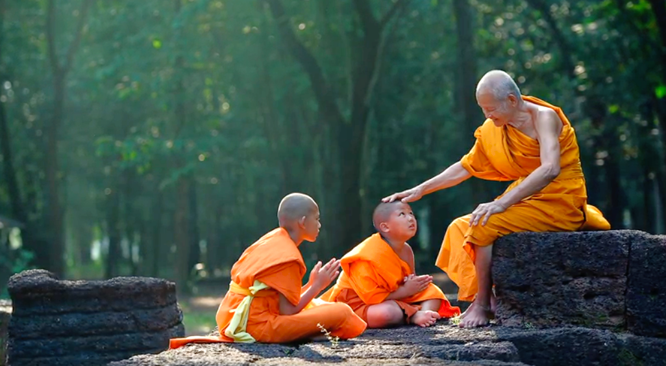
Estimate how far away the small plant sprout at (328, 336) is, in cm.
1185.2
